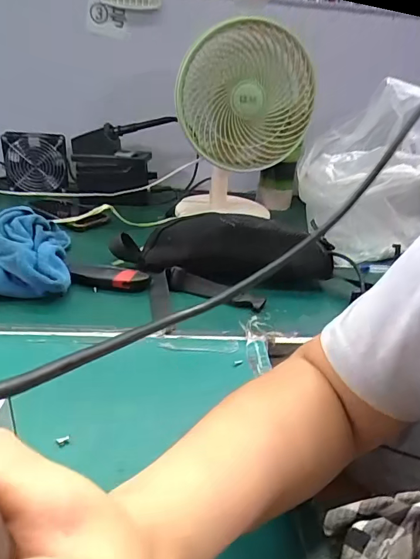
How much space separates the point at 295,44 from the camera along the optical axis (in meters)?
0.649

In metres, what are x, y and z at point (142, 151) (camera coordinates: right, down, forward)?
(-0.148, -0.282, 0.919)

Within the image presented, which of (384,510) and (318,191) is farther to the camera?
(318,191)

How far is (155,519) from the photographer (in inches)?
6.36

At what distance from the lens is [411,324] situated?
0.256 m

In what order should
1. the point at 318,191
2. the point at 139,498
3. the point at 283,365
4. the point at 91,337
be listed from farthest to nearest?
1. the point at 318,191
2. the point at 91,337
3. the point at 283,365
4. the point at 139,498

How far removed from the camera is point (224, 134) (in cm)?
71.0

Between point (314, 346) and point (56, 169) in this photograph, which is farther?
point (56, 169)

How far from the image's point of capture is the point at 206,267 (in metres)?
0.608

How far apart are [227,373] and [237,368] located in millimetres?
13

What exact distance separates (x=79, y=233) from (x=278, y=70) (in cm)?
43.6

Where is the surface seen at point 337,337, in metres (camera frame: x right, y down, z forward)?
(0.089, 0.041, 0.292)

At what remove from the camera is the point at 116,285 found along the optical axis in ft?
1.854

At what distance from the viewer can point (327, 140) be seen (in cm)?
78.5

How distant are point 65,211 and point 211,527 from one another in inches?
32.44

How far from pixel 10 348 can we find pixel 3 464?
361 mm

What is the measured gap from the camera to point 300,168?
0.774 metres

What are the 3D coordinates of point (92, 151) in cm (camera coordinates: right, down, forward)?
(-24.7, -27.0, 88.1)

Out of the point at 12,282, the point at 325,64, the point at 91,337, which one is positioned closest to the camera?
the point at 91,337

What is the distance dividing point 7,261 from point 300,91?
0.521 m

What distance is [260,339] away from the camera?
1.604 ft

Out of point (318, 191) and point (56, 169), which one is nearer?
point (318, 191)

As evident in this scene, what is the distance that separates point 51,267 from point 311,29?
501 millimetres
